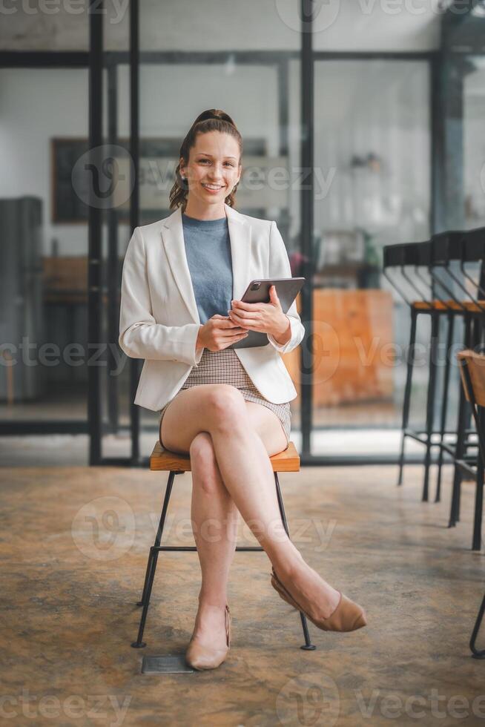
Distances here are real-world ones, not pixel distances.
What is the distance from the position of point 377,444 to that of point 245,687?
282cm

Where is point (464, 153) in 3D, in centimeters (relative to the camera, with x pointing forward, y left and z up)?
(445, -121, 114)

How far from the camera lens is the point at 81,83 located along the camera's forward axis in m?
5.07

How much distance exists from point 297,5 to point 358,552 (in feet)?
9.70

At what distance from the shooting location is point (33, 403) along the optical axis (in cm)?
562

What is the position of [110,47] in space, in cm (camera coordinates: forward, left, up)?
(434, 70, 169)

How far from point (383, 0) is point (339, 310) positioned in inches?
66.2

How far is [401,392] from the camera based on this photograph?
14.9 ft

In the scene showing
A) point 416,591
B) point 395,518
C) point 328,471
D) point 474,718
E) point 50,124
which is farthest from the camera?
point 50,124

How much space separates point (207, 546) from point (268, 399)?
1.43 feet

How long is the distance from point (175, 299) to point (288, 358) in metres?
2.30

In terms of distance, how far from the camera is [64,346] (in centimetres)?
579

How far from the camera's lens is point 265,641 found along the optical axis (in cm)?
209

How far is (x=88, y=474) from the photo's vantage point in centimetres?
420

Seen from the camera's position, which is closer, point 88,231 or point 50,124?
point 88,231

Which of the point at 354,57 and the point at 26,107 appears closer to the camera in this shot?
the point at 354,57

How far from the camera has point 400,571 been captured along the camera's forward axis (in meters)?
2.66

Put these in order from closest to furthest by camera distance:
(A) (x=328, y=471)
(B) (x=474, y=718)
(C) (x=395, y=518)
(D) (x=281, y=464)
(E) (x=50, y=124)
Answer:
(B) (x=474, y=718), (D) (x=281, y=464), (C) (x=395, y=518), (A) (x=328, y=471), (E) (x=50, y=124)

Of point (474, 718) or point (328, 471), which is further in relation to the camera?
point (328, 471)

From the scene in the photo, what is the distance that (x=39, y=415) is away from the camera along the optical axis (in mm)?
5453

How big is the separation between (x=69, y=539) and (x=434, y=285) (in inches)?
94.6

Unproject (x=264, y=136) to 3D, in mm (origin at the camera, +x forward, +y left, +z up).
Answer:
(4371, -117, 1217)

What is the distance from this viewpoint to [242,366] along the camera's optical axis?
220 cm
